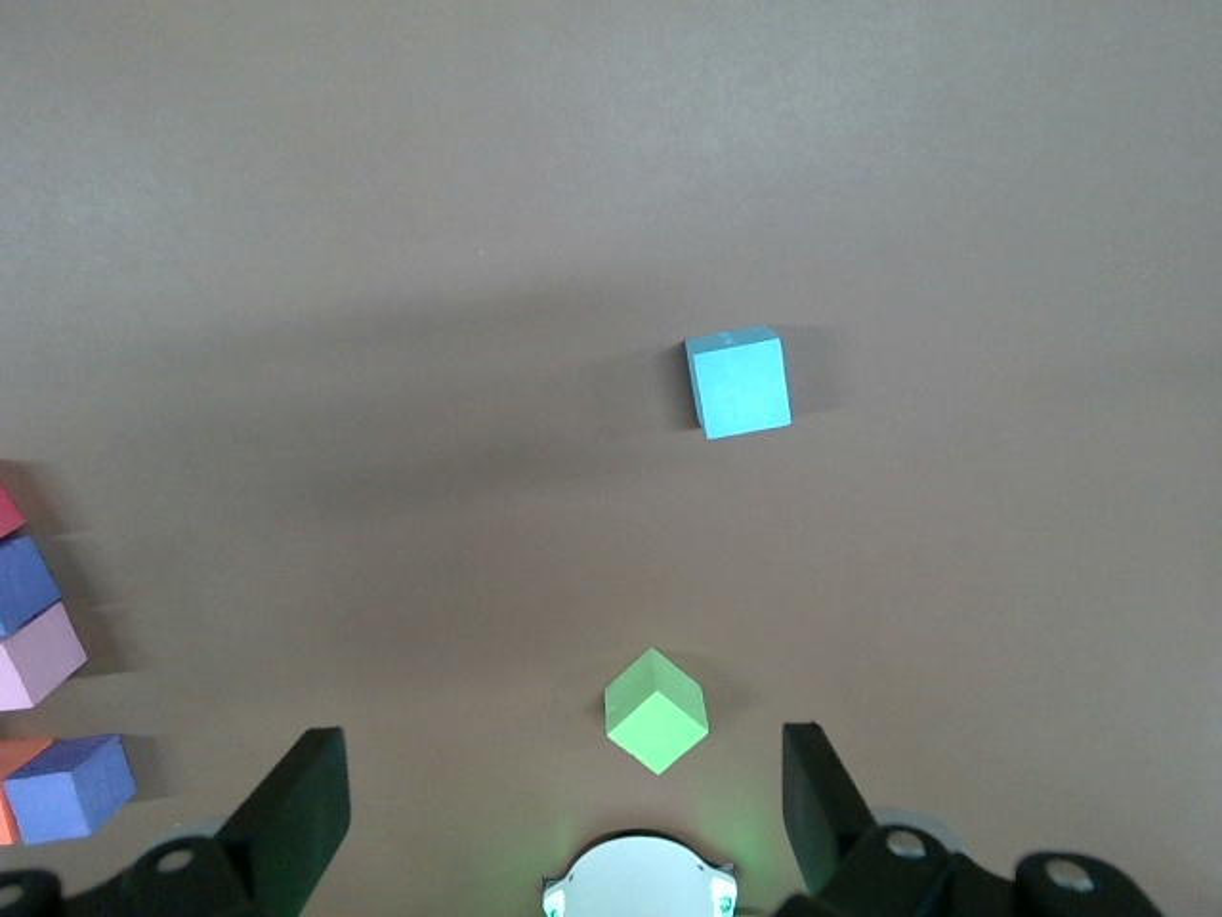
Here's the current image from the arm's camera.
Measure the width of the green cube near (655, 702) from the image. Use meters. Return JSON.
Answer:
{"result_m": 0.083}
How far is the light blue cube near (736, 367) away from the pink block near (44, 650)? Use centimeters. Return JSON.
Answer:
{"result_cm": 59.7}
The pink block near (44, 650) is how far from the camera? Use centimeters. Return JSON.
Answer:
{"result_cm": 59.7}
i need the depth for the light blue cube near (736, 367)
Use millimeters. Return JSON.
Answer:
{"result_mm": 489}
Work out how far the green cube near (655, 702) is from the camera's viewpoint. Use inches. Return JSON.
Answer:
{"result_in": 22.9}
